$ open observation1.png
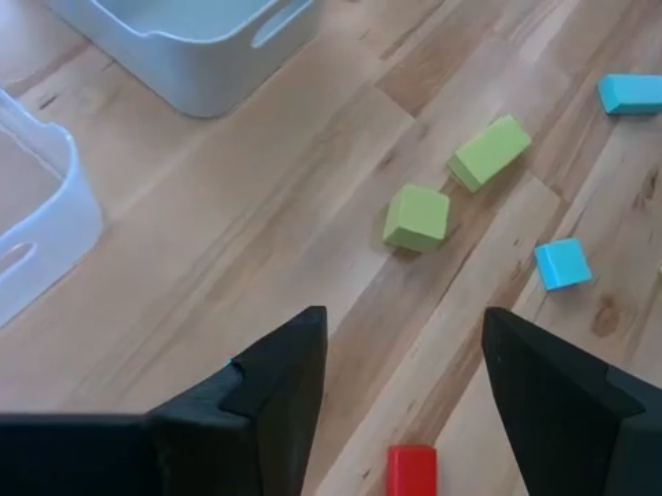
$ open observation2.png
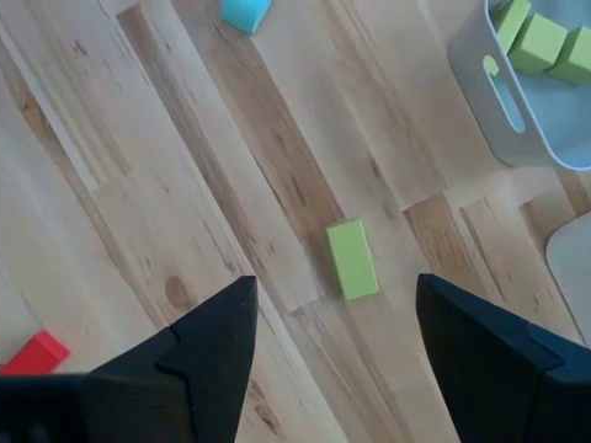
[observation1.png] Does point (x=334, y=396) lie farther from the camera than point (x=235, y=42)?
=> yes
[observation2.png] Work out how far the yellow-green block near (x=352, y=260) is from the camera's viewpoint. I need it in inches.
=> 12.7
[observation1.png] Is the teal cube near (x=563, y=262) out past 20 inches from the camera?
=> no
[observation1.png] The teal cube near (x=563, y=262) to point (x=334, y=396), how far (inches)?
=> 7.1
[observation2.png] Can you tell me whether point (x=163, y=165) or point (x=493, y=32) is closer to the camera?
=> point (x=493, y=32)
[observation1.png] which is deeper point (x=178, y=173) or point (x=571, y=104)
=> point (x=571, y=104)
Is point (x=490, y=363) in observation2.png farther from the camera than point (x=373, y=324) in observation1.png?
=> no
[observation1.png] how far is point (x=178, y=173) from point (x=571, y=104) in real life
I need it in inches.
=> 12.2
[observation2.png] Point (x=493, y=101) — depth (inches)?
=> 11.7
